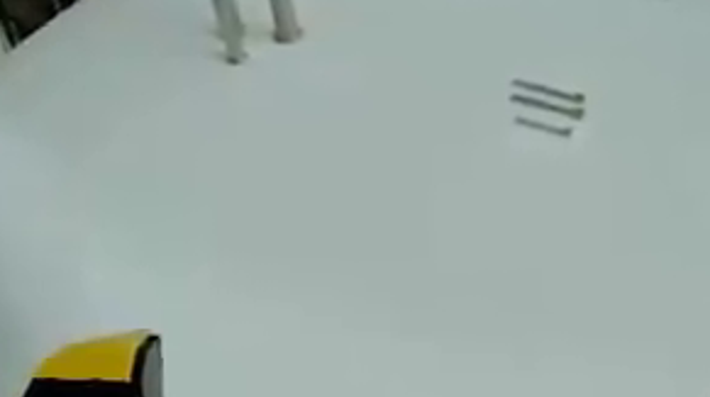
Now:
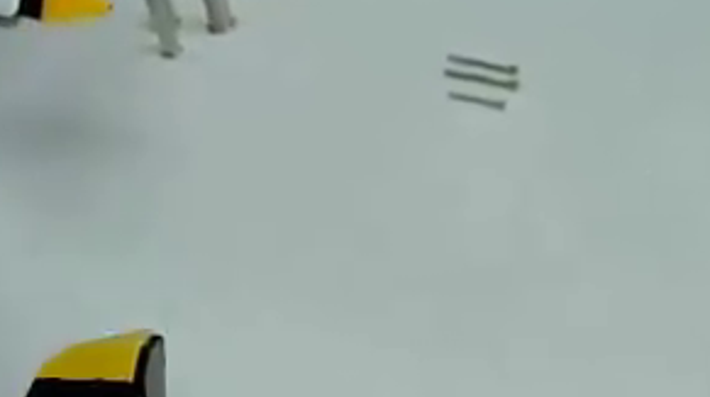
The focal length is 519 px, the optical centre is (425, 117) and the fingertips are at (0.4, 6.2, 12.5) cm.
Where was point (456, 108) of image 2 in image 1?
[519, 133]
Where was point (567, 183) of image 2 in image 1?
[626, 213]
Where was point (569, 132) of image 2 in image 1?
[630, 162]
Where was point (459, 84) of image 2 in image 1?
[525, 109]
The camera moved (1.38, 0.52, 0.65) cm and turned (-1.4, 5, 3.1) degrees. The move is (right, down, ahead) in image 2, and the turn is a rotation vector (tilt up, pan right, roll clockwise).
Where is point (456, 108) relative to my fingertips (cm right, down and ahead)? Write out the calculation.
Same point in image 1: (519, 133)
Lens distortion: too large to triangulate
Estimated depth ≈ 33.0 cm
Right of the camera = (x − centre x) × depth / focal length = (456 − 425) × 33.0 / 519 = 2.0 cm
Down from the camera = (y − centre y) × depth / focal length = (108 − 117) × 33.0 / 519 = -0.6 cm
From the fingertips = (right, down, depth) − fingertips = (2.0, -0.6, 33.0) − (0.4, 6.2, 12.5) = (1.6, -6.8, 20.5) cm
Between the fingers? no
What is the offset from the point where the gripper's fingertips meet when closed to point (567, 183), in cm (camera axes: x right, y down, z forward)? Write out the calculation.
Same point in image 1: (626, 213)
Lens distortion: too large to triangulate
Estimated depth ≈ 27.7 cm
Right of the camera ≈ 7.8 cm
Down from the camera ≈ 3.7 cm
From the fingertips = (right, down, depth) − fingertips = (7.8, 3.7, 27.7) − (0.4, 6.2, 12.5) = (7.4, -2.5, 15.2) cm
Between the fingers? no
